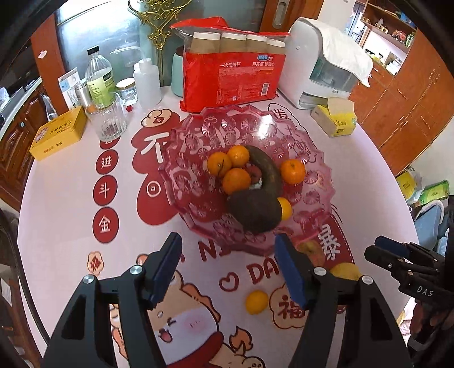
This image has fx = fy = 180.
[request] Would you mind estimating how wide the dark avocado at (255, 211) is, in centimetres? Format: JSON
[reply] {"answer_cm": 6.2}
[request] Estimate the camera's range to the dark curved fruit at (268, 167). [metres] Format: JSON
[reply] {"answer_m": 0.293}
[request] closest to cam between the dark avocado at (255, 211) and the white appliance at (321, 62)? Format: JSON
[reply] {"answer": "dark avocado"}
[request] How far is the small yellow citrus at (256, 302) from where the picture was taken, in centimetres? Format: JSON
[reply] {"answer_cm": 19.6}
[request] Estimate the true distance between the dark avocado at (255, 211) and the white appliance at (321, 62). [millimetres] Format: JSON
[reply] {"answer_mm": 429}
